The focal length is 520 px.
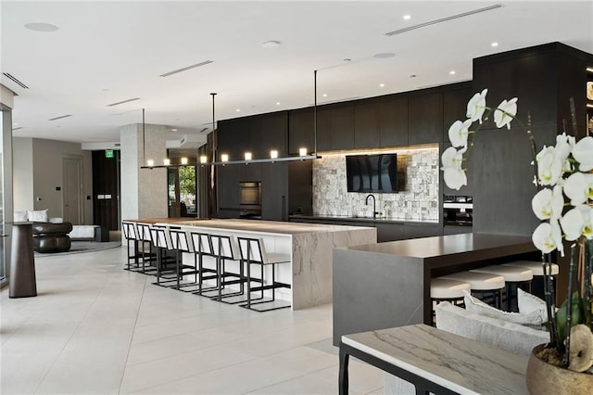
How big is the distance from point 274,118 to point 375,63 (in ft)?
15.1

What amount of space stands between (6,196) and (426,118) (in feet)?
22.4

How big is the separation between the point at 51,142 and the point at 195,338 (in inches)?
533

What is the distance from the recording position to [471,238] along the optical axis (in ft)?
18.2

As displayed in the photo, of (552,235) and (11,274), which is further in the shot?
(11,274)

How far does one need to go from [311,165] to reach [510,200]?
215 inches

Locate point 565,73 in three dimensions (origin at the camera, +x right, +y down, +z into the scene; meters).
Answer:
(3.00, -1.38, 5.82)

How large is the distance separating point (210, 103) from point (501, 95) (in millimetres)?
5234

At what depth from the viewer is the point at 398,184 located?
9.26m

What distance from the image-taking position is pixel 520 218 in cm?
600

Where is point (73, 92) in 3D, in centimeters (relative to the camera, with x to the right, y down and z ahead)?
(-353, -167, 828)

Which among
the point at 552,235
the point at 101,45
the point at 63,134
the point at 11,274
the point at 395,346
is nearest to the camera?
the point at 552,235

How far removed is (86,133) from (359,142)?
29.6 ft

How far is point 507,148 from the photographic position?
6.11 meters

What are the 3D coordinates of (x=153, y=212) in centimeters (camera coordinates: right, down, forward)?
(-347, 37, 1267)

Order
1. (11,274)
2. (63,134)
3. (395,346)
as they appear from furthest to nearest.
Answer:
(63,134) → (11,274) → (395,346)

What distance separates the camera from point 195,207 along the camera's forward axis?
18.8m

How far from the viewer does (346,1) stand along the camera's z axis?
4.37 metres

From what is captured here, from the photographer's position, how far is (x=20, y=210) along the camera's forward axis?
50.7 ft

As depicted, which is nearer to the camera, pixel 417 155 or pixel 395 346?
pixel 395 346

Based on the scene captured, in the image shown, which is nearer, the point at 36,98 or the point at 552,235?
the point at 552,235

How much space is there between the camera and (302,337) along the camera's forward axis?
513 cm

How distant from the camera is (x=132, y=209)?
1261 centimetres
